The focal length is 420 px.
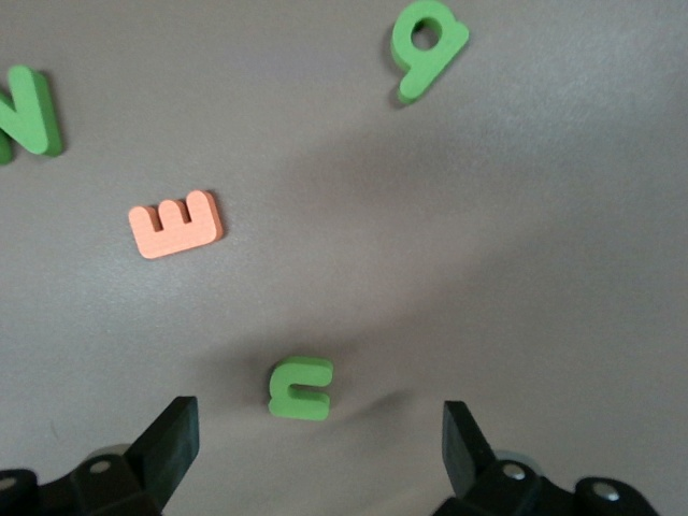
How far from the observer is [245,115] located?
159mm

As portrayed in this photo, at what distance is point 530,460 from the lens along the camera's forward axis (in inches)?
6.99

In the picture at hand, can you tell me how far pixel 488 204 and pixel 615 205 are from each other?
0.051m

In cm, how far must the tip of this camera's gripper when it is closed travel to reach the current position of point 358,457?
2.9

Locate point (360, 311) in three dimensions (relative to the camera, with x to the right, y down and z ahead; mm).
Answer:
(5, 20, 169)

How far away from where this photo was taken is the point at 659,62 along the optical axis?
0.157m

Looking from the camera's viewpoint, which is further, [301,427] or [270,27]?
[301,427]

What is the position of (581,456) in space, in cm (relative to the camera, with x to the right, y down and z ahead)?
(10.0, 8.3, 17.8)

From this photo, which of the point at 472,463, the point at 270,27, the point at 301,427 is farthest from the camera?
the point at 301,427

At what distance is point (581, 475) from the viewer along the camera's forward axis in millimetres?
179

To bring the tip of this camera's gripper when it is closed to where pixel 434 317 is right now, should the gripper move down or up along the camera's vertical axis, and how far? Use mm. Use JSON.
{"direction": "up", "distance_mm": 40}

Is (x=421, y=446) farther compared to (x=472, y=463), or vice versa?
(x=421, y=446)

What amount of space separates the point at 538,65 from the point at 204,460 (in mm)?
209

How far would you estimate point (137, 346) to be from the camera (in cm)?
17.0

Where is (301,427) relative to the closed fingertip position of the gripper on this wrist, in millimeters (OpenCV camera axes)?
(-9, 7, 11)

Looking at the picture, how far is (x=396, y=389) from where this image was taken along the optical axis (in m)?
0.173

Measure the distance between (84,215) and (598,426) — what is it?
0.751 feet

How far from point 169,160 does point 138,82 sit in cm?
3.1

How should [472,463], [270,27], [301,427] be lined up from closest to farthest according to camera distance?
[472,463] < [270,27] < [301,427]

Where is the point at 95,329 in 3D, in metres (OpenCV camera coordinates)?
(-0.103, 0.027, 0.169)

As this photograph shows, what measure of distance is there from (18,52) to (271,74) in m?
0.095

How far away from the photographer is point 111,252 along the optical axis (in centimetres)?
16.5

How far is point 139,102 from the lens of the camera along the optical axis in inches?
6.22

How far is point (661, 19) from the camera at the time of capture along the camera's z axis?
155 millimetres

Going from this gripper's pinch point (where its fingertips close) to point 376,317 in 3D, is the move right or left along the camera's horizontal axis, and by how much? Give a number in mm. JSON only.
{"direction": "right", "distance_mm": 22}

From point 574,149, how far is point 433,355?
0.322 feet
